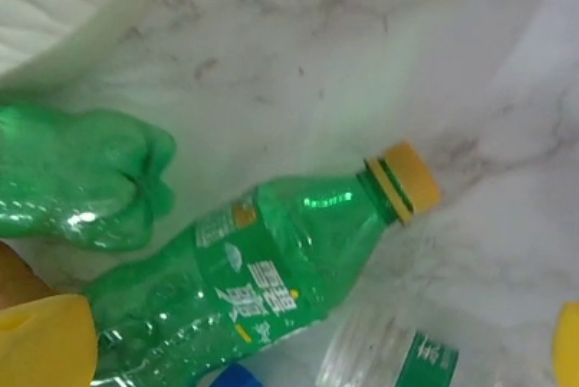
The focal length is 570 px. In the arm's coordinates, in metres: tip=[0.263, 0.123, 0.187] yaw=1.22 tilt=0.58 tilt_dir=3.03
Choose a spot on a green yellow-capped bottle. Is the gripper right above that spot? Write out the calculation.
Green yellow-capped bottle: pixel (250, 288)
Going straight down, the gripper lands at: (379, 246)
Gap right in the picture ≈ -0.047 m
Gap up in the picture ≈ -0.014 m
Picture right, in the arm's axes = (cos(yaw), sin(yaw)) = (cos(1.22), sin(1.22)) = (0.344, 0.939)
Picture up, in the arm's axes = (-sin(yaw), cos(yaw)) = (-0.939, 0.344)
Move = gap right × picture right + gap up × picture up = -0.047 × (0.344, 0.939) + (-0.014) × (-0.939, 0.344) = (-0.003, -0.049) m
Target = tip + move = (0.263, 0.123) + (-0.003, -0.049) = (0.260, 0.074) m
Length of the move = √((-0.003)² + (-0.049)²) = 0.049 m
Lined up (within 0.02 m)? 0.049 ≥ 0.02, so no
